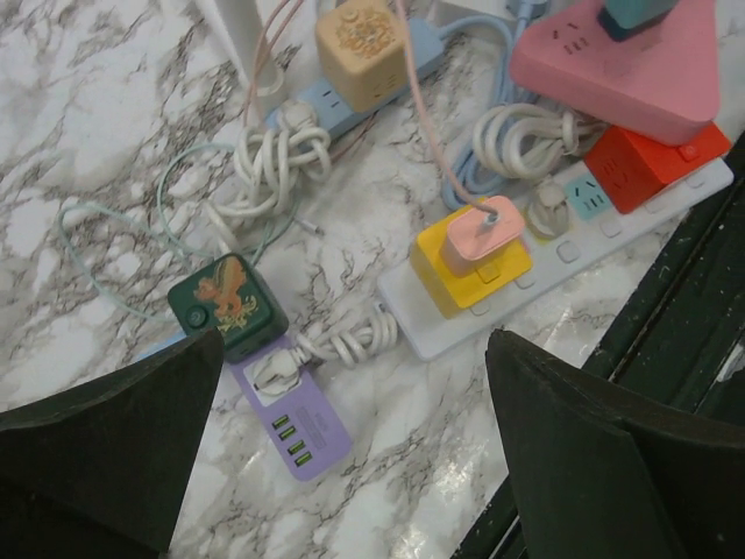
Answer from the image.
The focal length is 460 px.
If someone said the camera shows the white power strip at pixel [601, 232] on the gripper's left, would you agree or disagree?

disagree

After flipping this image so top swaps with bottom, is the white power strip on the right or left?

right

